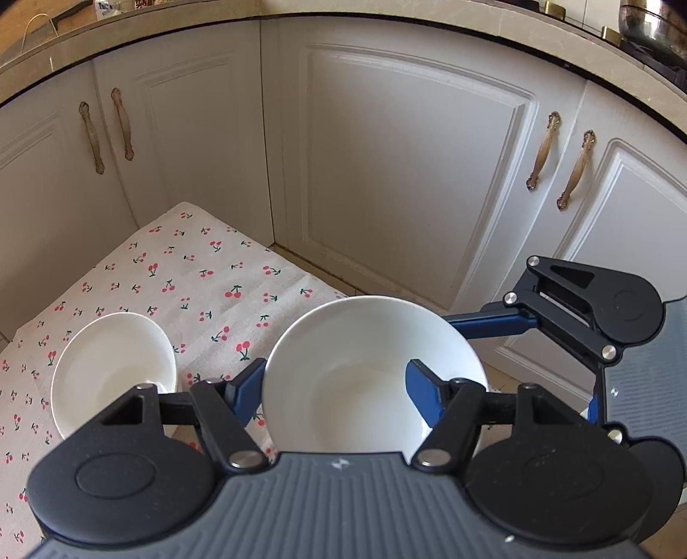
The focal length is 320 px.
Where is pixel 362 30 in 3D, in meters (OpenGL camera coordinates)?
(0.038, 0.445, -0.418)

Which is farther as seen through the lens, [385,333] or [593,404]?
[385,333]

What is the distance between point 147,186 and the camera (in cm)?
52.4

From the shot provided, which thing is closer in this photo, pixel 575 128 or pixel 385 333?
pixel 385 333

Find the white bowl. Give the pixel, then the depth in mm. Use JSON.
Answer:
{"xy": [344, 370], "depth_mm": 172}

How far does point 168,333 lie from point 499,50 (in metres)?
0.54

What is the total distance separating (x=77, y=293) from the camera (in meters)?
0.27

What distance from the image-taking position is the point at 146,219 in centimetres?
56.1

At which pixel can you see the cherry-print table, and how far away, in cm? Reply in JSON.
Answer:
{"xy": [206, 284], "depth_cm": 28.5}

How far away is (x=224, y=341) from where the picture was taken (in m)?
0.25

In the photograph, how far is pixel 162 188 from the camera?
1.828 ft

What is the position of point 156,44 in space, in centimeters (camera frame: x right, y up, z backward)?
(-31.8, 42.4, -36.2)

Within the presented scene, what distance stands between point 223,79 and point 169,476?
70.5cm

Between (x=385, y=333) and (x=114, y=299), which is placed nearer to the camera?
(x=385, y=333)

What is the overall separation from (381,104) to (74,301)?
562 millimetres

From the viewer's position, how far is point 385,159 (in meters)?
0.58

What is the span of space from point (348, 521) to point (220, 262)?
0.30 m

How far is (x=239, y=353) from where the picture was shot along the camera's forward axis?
237 millimetres

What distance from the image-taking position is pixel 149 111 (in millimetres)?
438
